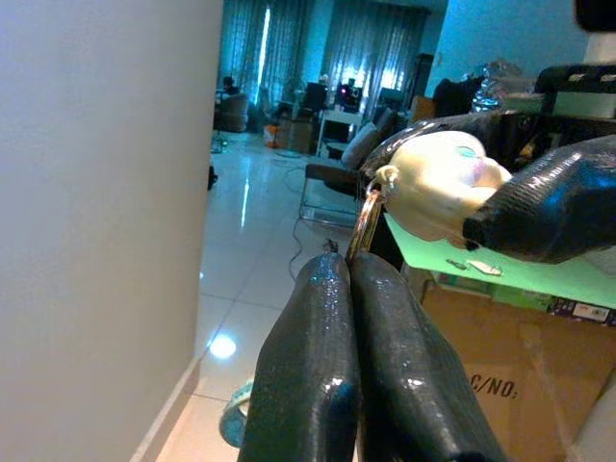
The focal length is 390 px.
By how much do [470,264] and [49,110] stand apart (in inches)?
33.61

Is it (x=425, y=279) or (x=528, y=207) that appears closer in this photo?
(x=528, y=207)

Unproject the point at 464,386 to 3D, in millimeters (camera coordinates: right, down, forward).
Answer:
(23, 23, 58)

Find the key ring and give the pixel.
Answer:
(366, 218)

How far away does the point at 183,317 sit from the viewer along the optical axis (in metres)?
0.936

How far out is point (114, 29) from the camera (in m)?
0.480

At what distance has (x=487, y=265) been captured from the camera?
3.109ft

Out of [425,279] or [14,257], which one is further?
[425,279]

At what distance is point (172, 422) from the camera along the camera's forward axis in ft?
3.130

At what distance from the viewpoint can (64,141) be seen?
1.418 ft

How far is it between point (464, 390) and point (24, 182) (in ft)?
1.493

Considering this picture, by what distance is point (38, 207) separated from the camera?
0.409 metres

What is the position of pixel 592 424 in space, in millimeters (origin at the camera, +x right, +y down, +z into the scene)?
(720, 499, 1006)

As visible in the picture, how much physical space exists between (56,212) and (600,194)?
19.57 inches

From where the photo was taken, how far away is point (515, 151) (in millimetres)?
156

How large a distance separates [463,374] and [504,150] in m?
0.120

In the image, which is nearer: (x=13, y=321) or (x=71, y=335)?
(x=13, y=321)

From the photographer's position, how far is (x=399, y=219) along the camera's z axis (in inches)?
4.42
